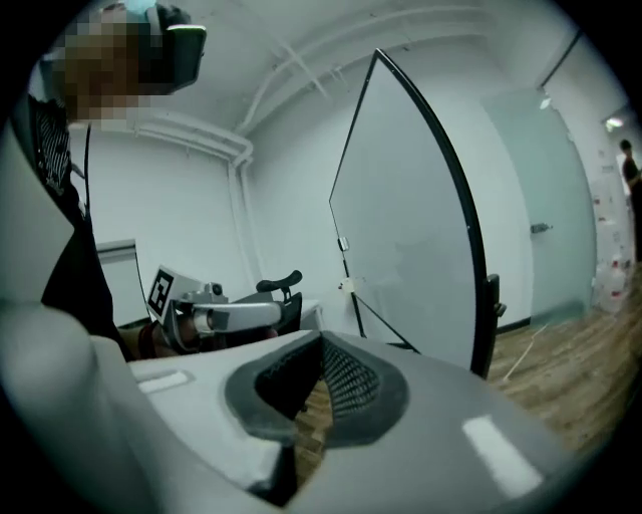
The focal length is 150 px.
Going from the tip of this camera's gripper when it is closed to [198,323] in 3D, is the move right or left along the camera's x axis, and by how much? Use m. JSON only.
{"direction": "left", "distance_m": 0.129}

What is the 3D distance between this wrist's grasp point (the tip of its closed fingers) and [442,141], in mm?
381

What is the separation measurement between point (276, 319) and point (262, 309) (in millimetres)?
18

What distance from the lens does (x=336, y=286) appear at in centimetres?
161.3

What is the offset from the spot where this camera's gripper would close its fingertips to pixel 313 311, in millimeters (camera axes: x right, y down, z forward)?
(-96, 580, 1541)

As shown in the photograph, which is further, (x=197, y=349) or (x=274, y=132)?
(x=274, y=132)

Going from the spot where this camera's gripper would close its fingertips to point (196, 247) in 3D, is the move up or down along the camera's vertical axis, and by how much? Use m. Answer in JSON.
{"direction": "up", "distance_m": 0.134}

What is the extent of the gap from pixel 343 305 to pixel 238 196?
187.0 centimetres

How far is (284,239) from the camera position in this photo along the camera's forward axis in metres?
1.805

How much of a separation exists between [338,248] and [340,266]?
19.0cm

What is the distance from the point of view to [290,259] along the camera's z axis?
1.799 meters

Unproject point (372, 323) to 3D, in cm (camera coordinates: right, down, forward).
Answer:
(52.1, 71.1, 146.1)

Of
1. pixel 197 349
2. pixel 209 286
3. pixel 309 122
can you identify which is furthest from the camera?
pixel 309 122

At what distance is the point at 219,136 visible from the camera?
1.275 metres

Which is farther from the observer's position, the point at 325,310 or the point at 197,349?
the point at 325,310

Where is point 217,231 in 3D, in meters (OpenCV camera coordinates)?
(-1.160, -0.266, 1.466)

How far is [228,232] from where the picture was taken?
5.155 feet

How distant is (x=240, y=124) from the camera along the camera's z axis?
4.863ft

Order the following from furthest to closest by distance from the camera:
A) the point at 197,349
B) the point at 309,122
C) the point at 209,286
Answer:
1. the point at 309,122
2. the point at 209,286
3. the point at 197,349

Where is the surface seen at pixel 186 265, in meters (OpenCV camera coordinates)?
(-1.288, 0.094, 1.146)

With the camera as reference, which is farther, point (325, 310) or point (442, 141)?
point (325, 310)

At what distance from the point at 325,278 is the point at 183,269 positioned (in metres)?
1.440

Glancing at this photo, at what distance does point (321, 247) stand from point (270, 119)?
6.764 ft

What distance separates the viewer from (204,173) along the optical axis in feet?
4.616

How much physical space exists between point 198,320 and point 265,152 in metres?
2.361

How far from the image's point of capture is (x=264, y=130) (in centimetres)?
178.7

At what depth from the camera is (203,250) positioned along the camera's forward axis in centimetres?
131.2
